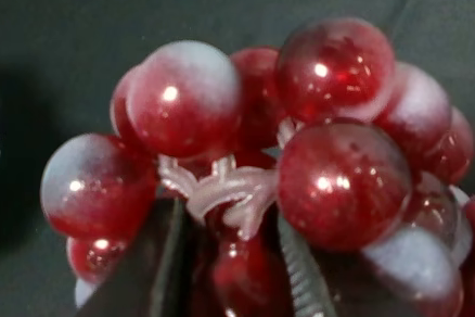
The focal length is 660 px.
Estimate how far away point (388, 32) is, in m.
0.399
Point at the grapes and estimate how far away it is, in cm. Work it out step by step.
Location: (328, 177)
Opposite edges: (344, 124), (344, 251)
Size in the image = 251 − 124 = 127 px
Real size ≈ 1.8 cm
Depth = focal length × real size / size in the image = 660 × 1.8 / 127 = 9.4 cm
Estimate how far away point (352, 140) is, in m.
0.093
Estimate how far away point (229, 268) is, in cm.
9.8
